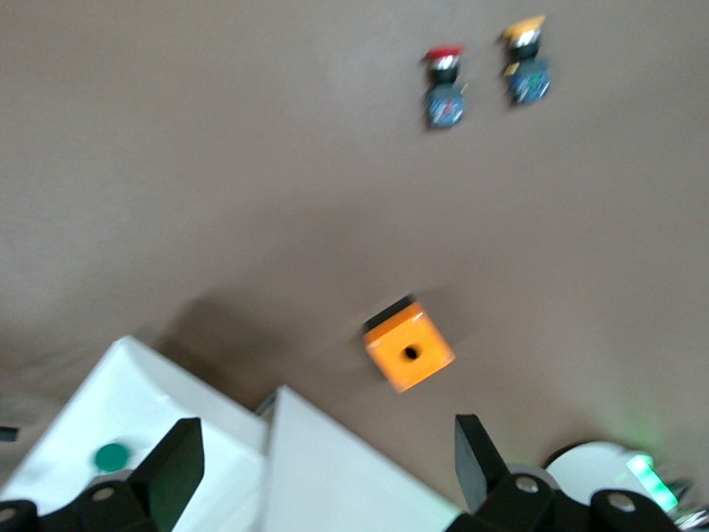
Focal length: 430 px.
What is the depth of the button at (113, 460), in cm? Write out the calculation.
Actual size: about 3.1 cm
Edges: (108, 443), (116, 470)
Size in the image = sqrt((116 - 108)^2 + (470 - 443)^2) = 28 px
Distance from the camera = focal length * actual size / size in the image = 430 * 3.1 / 28 = 47.6 cm
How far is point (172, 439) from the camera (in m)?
0.131
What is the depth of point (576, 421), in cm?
61.6
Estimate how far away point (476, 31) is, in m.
0.461
